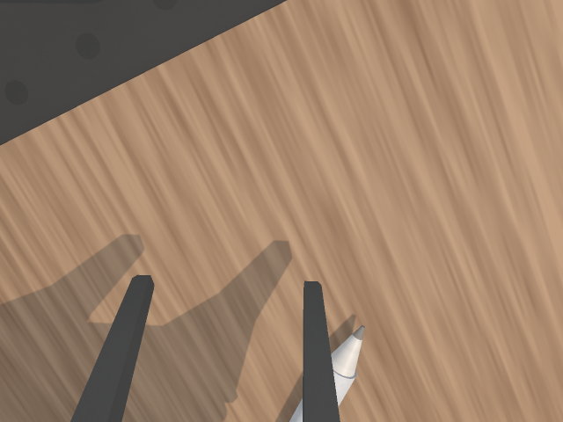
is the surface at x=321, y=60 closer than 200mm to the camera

Yes.

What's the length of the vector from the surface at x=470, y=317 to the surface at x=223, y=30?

127mm.

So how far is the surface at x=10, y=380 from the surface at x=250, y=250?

108mm.

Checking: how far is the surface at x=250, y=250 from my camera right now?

149mm.

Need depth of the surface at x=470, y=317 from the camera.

152mm.

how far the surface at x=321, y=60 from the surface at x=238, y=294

84mm.

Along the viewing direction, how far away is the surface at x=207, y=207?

145mm.

